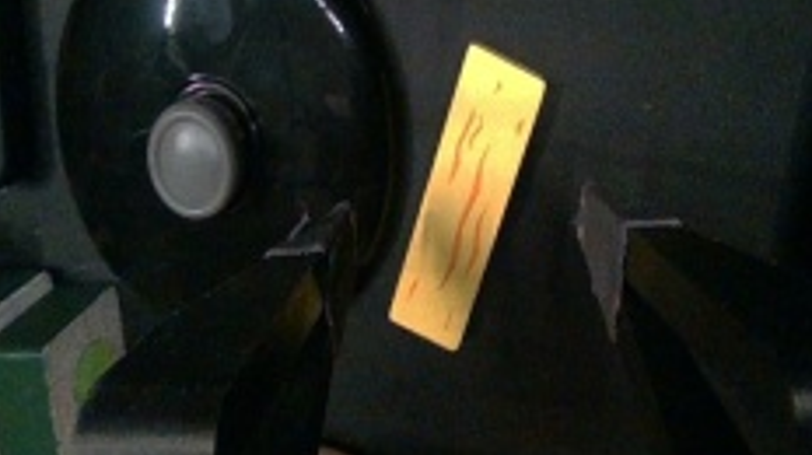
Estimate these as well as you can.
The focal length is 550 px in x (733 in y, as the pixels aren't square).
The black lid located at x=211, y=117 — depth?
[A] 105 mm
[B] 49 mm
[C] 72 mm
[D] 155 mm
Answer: D
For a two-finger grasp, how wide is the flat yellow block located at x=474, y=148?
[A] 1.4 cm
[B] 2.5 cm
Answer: B
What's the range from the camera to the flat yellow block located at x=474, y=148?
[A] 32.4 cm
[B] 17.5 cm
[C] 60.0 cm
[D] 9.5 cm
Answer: B
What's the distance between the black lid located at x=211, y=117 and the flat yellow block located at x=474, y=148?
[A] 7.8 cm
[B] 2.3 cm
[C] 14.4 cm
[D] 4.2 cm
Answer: A
